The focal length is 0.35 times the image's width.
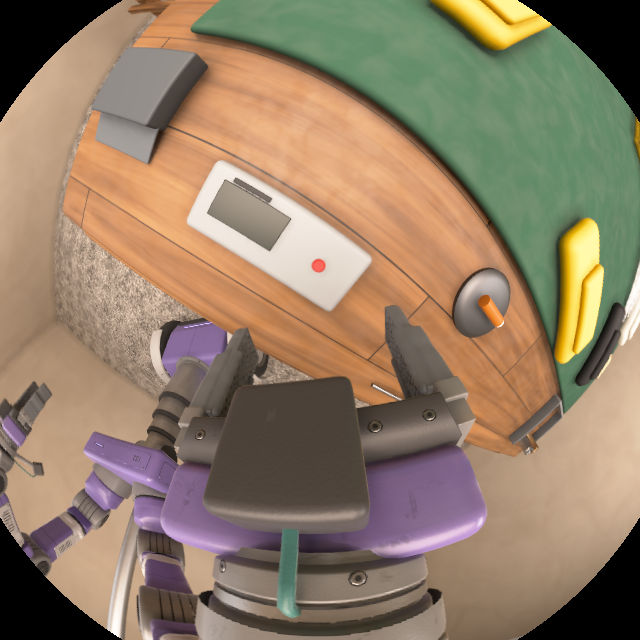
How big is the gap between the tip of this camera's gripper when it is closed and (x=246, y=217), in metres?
0.16

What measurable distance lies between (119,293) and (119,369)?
81.9 cm

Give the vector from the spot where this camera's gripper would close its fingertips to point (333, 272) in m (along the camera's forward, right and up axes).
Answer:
(0.100, 0.017, 0.065)

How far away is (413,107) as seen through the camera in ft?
0.51

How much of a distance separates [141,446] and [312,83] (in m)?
0.78

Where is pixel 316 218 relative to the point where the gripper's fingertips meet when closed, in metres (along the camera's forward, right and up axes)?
(0.072, -0.002, 0.120)

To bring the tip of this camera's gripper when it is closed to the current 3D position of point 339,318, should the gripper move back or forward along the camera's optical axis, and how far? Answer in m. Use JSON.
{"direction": "forward", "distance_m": 0.158}

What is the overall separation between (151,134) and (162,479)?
25.71 inches

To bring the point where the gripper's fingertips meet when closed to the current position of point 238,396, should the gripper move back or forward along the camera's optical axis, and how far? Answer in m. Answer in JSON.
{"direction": "back", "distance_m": 0.105}

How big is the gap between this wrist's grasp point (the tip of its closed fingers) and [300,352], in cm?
19.4

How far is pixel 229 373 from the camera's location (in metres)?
0.11

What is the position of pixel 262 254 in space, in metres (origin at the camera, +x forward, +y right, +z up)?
(0.246, -0.066, 0.075)

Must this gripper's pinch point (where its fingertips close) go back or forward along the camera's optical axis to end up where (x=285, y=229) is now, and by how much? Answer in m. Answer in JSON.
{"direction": "forward", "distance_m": 0.075}

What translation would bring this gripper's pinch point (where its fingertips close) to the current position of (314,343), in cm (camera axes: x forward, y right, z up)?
(17.9, -0.7, -2.5)

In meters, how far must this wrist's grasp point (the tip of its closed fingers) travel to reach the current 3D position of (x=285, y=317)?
0.16

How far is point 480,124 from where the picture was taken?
0.499 feet

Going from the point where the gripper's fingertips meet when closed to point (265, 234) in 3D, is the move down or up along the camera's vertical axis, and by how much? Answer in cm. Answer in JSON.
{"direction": "up", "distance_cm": 10.4}

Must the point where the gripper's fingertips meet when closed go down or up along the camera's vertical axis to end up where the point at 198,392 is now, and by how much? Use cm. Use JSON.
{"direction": "down", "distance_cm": 2.7}

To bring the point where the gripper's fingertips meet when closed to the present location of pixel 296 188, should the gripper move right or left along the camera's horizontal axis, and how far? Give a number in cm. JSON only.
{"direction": "left", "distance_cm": 2.5}

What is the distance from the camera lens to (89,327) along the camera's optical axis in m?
1.18
